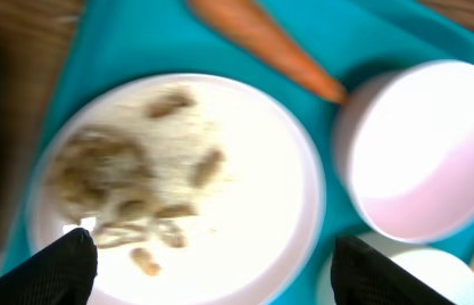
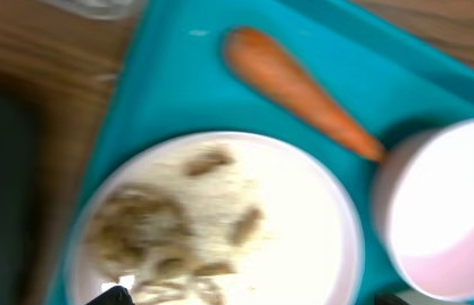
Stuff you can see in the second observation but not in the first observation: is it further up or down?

Up

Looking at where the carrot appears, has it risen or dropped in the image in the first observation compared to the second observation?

Risen

